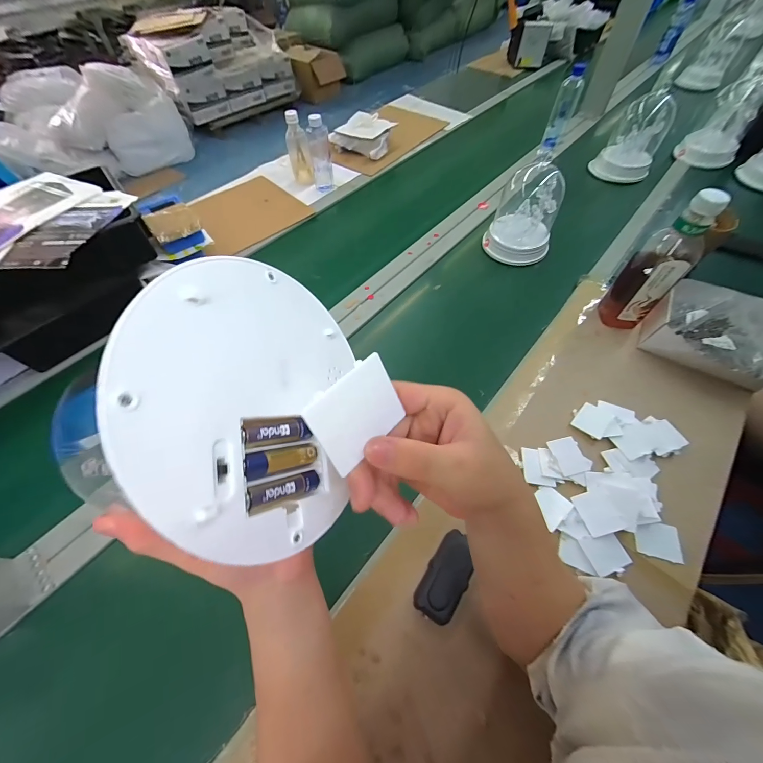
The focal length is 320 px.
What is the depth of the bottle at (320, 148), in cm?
91.4
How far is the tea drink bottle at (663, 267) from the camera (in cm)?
56.3
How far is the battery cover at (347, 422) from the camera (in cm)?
18.1
